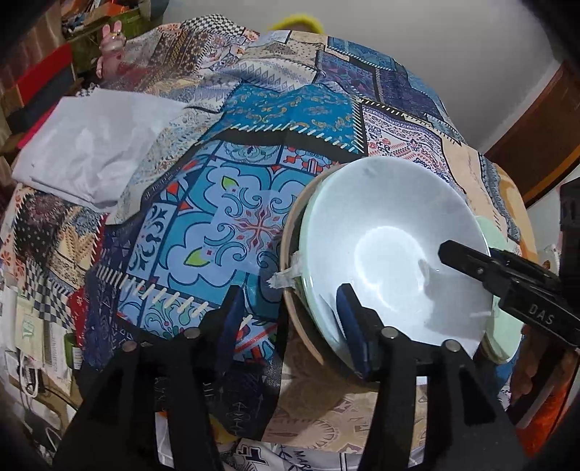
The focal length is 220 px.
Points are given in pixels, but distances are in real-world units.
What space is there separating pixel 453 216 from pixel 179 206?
217mm

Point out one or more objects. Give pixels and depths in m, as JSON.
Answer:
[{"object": "patchwork cloth", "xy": [257, 220], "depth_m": 0.169}, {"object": "white bowl", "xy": [392, 254], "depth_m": 0.155}]

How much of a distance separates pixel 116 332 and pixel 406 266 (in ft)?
0.743

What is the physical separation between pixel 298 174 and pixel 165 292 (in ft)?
0.482

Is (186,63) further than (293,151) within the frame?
Yes

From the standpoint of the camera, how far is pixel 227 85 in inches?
14.81

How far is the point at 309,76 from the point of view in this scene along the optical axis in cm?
42.0

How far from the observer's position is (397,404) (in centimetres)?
4.0

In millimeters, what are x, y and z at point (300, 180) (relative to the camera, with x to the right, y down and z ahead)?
(9, -47, 194)

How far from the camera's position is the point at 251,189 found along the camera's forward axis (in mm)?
183

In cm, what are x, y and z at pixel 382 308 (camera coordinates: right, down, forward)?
(6.4, 5.2, 14.0)

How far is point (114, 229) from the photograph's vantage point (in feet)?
0.727

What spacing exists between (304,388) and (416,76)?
97.4 cm

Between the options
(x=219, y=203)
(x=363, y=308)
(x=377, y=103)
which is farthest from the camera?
(x=377, y=103)

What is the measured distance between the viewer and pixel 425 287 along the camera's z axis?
0.482 feet

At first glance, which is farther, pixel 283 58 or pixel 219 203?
pixel 283 58

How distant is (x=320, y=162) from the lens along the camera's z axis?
0.689 feet

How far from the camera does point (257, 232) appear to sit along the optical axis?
0.537 ft
